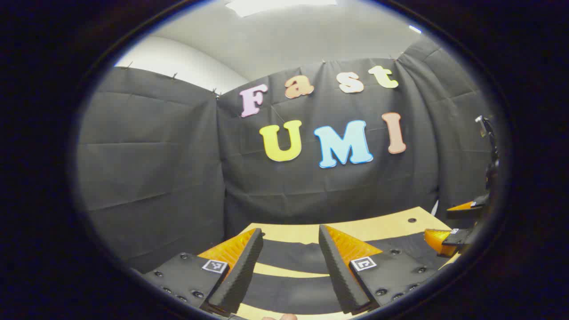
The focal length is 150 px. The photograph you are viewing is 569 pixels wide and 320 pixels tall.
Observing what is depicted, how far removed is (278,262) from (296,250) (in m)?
0.123

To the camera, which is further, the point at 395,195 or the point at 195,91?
the point at 195,91

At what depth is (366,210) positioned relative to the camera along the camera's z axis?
2.929ft

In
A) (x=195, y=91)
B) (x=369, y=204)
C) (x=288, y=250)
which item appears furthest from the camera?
(x=195, y=91)

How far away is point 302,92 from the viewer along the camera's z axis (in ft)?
3.578

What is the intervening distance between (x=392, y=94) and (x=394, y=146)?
1.599ft

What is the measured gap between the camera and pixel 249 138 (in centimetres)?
131.3

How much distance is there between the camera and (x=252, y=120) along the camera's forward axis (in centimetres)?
130.7

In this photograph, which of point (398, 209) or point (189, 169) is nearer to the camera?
point (398, 209)

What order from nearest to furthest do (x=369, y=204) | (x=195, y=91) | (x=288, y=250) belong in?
(x=288, y=250)
(x=369, y=204)
(x=195, y=91)

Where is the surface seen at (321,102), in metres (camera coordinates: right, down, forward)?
(0.305, -0.552, 1.033)

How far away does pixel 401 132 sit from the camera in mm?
764

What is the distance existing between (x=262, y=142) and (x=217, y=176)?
2.246 feet

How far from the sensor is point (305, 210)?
1.082 metres

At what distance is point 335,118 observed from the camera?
993 millimetres

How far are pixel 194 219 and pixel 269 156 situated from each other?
0.995 m

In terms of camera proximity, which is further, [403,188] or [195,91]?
[195,91]

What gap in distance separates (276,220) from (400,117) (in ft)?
4.691

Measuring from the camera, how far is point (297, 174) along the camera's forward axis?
111.6 centimetres

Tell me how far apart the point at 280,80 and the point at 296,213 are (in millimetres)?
1405

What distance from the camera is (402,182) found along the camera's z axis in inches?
30.48

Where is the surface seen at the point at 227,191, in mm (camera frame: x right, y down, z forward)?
(-618, 362, 1448)

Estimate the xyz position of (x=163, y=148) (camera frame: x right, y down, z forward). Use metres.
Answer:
(-1.077, -0.148, 0.922)
